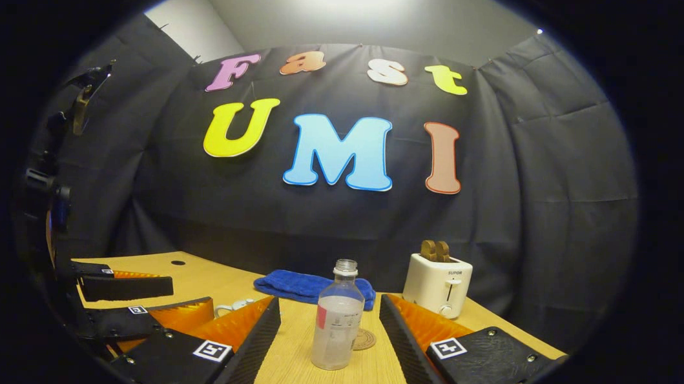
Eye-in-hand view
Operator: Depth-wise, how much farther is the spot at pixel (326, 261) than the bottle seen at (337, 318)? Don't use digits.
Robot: Seventeen inches.
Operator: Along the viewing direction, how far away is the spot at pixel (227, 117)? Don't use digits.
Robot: Thirty inches.
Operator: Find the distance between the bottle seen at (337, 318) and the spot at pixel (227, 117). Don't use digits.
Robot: Thirty-seven inches.
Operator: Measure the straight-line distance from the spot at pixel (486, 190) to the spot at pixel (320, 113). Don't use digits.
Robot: Thirty inches.
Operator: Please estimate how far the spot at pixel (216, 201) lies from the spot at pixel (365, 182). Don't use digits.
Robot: Twenty-three inches.
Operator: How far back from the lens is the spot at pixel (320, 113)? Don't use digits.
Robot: Thirty-one inches.
